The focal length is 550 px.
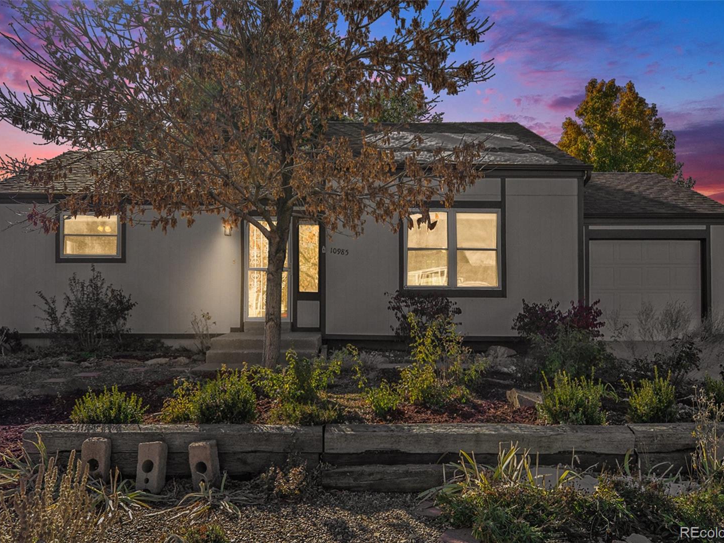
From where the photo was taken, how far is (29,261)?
33.1 feet

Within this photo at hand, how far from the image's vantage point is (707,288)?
11271mm

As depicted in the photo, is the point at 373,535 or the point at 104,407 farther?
the point at 104,407

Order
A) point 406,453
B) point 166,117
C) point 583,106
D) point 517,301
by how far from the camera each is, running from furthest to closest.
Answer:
point 583,106 > point 517,301 > point 166,117 > point 406,453

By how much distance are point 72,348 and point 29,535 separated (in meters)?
8.23

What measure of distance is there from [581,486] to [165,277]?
27.3ft

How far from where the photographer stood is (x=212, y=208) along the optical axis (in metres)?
5.74

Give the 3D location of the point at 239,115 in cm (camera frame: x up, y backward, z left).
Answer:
(149, -528, 117)

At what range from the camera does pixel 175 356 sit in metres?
9.34

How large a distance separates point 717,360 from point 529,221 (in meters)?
3.50

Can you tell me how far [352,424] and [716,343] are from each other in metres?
5.88

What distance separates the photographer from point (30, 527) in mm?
2213

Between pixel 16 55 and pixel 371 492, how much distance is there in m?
5.09

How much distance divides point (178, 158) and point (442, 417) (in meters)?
3.05

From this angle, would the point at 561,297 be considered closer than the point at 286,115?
No

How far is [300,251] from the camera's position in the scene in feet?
32.1

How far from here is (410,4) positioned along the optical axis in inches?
181

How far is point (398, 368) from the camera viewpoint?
6044mm

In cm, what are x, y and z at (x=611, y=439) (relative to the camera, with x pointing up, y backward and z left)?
(-119, -393, -176)

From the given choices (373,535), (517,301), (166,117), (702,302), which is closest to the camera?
(373,535)

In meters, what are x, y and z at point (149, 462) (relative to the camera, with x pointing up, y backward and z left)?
(-1.31, -3.80, 1.46)

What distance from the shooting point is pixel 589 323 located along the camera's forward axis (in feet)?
22.0
